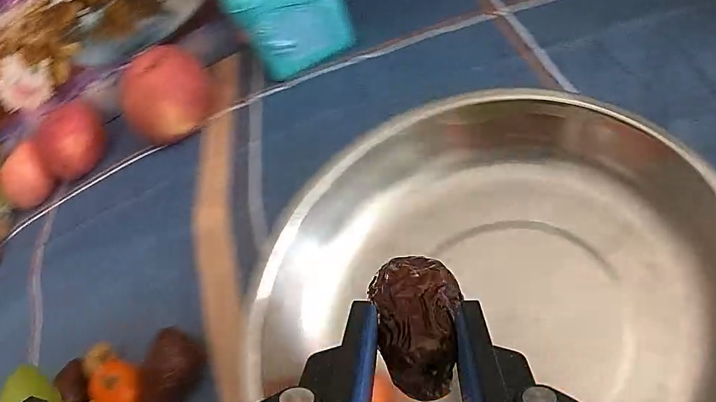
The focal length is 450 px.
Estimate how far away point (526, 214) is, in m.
0.215
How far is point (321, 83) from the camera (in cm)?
30.3
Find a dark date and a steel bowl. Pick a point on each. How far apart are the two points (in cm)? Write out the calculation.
Dark date: at (414, 292), depth ~ 11.9 cm
Steel bowl: at (608, 256), depth ~ 19.2 cm
Gap across the image ~ 9.1 cm
Depth gap = 19.2 - 11.9 = 7.3 cm
Straight-line distance = sqrt(gap across the image**2 + depth gap**2) = sqrt(9.1**2 + 7.3**2) = 11.7 cm
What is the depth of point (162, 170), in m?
0.297
